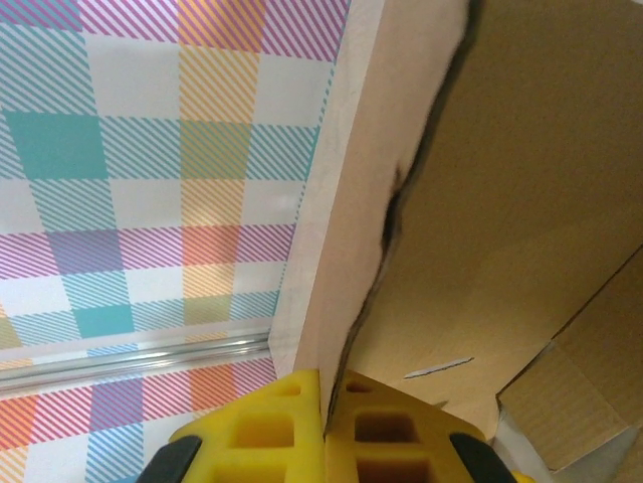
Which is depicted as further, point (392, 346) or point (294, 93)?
point (294, 93)

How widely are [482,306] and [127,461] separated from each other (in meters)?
0.733

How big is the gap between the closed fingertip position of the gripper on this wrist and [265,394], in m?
0.020

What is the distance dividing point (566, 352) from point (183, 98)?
43.9 cm

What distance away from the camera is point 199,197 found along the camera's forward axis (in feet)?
1.835

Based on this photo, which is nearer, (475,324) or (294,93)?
(475,324)

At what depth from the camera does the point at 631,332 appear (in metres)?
0.174

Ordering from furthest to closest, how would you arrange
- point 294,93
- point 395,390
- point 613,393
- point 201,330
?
point 201,330 > point 294,93 > point 613,393 > point 395,390

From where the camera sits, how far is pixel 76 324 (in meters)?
0.676

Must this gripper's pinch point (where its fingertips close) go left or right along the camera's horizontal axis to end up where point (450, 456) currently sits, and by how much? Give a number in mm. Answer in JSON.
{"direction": "right", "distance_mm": 18}

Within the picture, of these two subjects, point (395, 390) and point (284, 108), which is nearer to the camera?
point (395, 390)

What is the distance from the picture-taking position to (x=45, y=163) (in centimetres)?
46.1

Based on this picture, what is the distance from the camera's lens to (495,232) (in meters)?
0.131

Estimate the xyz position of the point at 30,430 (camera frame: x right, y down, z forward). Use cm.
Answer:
(-49.2, 32.1, 67.2)

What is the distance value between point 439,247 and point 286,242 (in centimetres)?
55.5

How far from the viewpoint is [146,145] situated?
1.580 ft

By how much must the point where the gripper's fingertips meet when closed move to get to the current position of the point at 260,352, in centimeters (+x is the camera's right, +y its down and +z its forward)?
(-12.4, 20.4, 76.7)

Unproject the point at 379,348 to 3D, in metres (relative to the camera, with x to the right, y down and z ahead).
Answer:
(0.024, 0.040, 0.151)

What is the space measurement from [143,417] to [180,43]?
0.642 metres

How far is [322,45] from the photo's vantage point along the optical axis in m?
0.453

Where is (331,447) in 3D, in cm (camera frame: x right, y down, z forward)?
(0.2, 3.1, 6.0)

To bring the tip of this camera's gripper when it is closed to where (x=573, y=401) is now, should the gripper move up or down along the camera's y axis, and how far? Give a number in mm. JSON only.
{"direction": "down", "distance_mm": 45}

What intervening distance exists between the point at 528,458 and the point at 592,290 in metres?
0.113

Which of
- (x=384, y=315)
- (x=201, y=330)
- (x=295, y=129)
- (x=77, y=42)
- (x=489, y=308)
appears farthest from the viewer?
(x=201, y=330)

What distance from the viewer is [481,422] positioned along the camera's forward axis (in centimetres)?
24.9

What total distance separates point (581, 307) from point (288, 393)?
17.6 cm

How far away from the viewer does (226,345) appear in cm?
83.7
